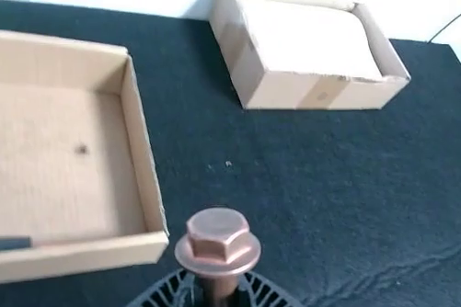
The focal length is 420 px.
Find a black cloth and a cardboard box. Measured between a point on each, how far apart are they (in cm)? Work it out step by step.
Black cloth: at (400, 218), depth ≈ 40.4 cm
Cardboard box: at (63, 175), depth ≈ 27.3 cm
Gap in the image plane ≈ 26.6 cm
Depth gap = 40.4 - 27.3 = 13.1 cm
Distance = sqrt(gap in the image plane^2 + depth gap^2) = sqrt(26.6^2 + 13.1^2) = 29.7 cm
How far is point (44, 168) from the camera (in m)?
0.269
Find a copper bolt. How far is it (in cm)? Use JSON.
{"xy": [219, 248], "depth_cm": 10.1}
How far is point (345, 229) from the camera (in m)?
0.366
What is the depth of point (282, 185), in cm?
35.5
